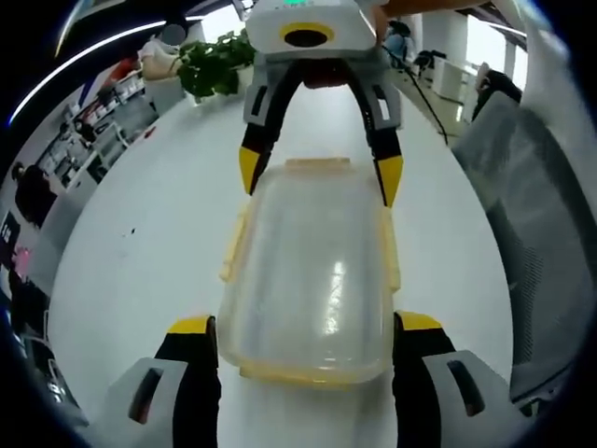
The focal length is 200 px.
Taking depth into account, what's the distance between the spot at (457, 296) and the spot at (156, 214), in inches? ~18.0 inches
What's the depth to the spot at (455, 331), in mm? It's about 132 millimetres away.
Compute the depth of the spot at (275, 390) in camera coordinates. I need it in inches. Its depth is about 5.2 inches.
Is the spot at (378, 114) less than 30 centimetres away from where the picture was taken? Yes.
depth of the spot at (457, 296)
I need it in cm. 15.3 centimetres, roughly.
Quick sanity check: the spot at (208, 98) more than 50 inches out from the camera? No.
